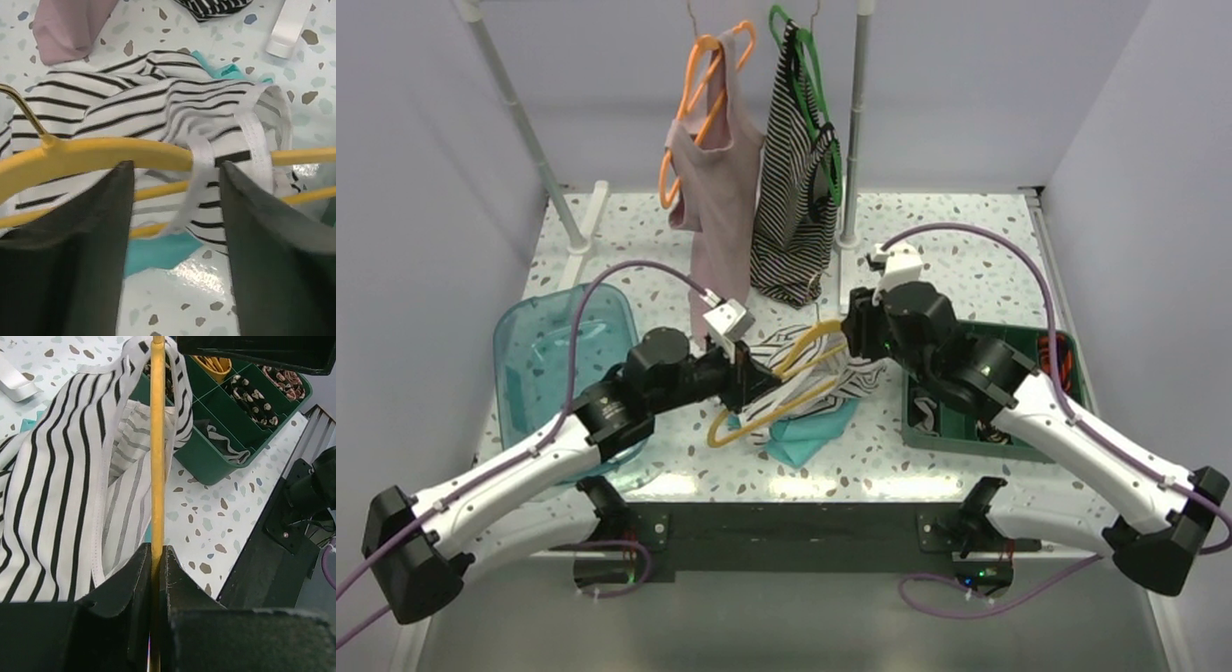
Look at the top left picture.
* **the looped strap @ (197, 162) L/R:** right
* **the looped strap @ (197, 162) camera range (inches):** 6.9
